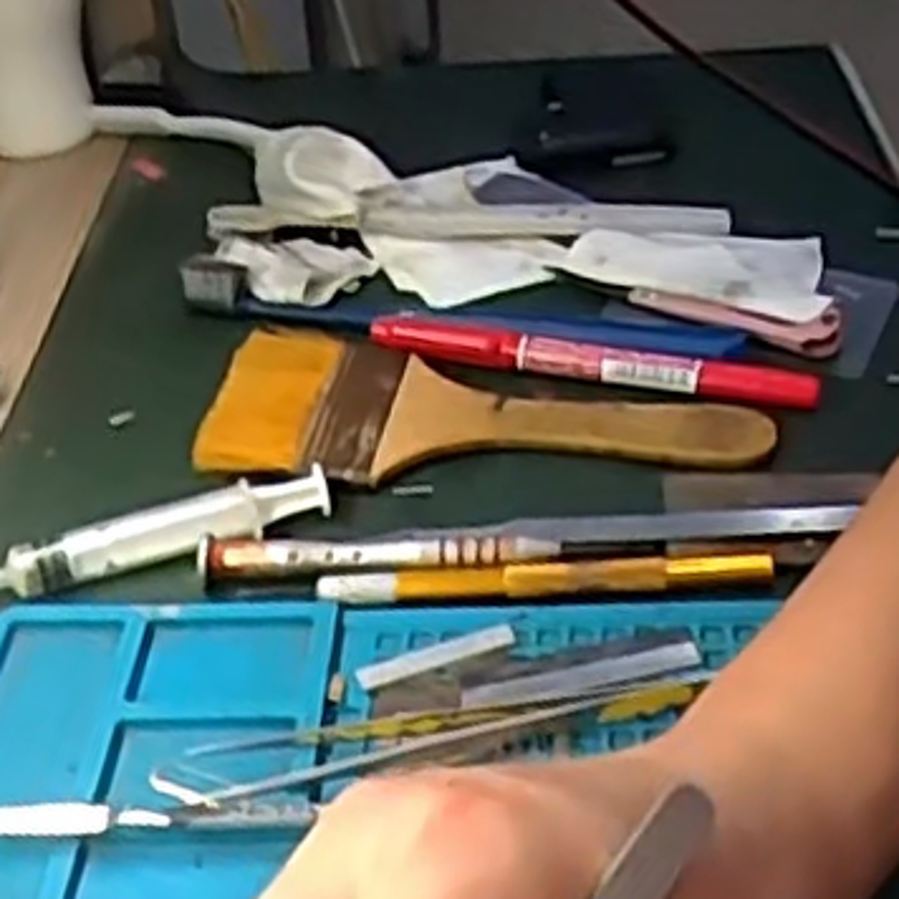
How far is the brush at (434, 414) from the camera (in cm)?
42.9
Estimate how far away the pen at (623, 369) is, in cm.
45.6
